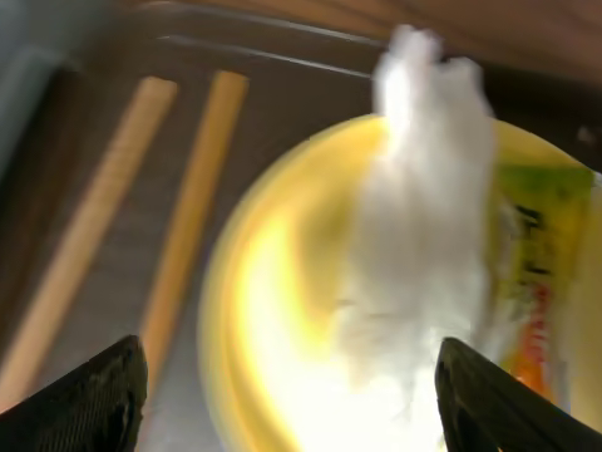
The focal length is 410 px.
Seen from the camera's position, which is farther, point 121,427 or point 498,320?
point 498,320

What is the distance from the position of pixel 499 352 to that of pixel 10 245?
22.5cm

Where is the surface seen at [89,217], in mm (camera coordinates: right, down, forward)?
(-101, -4, 191)

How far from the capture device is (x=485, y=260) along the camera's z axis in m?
0.178

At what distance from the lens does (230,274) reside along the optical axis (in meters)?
0.175

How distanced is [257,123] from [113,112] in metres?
0.074

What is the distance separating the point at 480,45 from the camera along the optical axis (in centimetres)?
21.0

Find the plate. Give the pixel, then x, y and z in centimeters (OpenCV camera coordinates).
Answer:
(266, 328), at (-1.5, 4.5, 17.8)

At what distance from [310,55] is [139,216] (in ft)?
0.382

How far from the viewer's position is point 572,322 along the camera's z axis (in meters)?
0.173

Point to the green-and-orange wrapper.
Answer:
[541,276]

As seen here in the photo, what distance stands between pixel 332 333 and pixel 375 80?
0.123 m

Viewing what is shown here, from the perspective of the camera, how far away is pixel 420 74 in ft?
0.523

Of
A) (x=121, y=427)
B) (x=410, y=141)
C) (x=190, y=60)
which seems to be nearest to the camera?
(x=121, y=427)

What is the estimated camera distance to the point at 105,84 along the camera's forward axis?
20.4cm

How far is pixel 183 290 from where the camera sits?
18.4cm

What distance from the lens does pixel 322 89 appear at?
7.96 inches

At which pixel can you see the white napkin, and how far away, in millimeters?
[415, 252], 177 millimeters

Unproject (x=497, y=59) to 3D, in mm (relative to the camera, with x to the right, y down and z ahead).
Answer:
(99, -84, 207)
